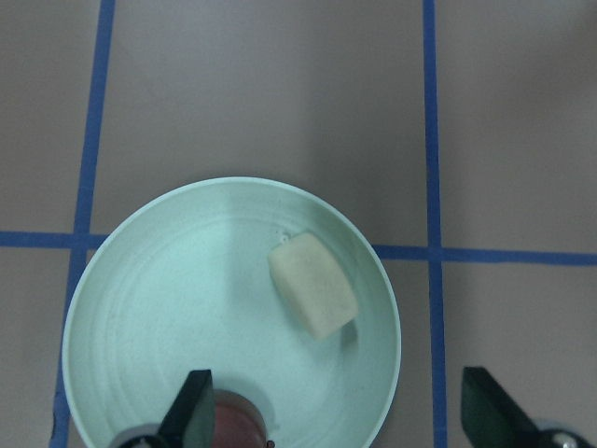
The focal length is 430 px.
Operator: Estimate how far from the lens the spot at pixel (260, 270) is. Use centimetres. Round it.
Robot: 29 cm
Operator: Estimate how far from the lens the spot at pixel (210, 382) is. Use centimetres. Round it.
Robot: 14 cm
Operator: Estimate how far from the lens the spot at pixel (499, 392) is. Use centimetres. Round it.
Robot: 13 cm
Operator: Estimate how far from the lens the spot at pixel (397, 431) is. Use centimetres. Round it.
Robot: 29 cm
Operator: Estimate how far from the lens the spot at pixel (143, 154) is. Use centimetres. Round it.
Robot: 29 cm
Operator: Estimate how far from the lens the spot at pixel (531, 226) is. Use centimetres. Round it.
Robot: 32 cm
